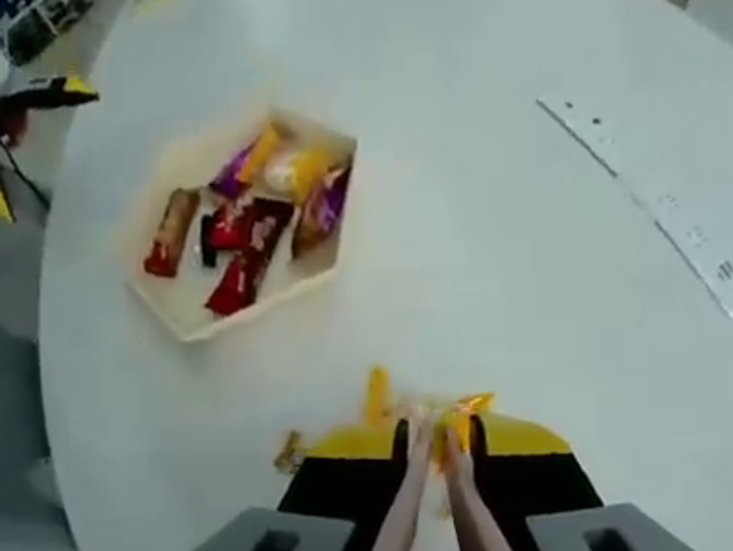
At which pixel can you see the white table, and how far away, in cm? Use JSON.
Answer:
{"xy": [596, 24], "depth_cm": 43.5}

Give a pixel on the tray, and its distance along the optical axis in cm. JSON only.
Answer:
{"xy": [186, 318], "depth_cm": 27.3}

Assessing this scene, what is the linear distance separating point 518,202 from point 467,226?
50mm

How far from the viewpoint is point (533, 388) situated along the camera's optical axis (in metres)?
0.23

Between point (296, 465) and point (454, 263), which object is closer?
point (296, 465)

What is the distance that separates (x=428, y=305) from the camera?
0.26 meters

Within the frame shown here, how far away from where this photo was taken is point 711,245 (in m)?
0.24

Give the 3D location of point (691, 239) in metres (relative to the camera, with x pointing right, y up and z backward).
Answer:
(0.280, 0.027, -0.251)

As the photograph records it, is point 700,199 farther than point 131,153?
No

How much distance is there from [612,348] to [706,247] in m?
0.15

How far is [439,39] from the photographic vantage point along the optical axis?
16.61 inches

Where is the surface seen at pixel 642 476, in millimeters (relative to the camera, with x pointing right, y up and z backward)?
(169, -138, -181)

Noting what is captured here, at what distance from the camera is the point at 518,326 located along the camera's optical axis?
0.25 m

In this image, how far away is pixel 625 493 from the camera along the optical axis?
0.18m

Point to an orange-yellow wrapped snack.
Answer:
[460, 410]

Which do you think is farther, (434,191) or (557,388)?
(434,191)

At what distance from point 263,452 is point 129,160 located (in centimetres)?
35.7

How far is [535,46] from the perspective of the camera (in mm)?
403

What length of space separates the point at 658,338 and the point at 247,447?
0.973 ft

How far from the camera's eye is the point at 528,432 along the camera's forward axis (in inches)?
3.51
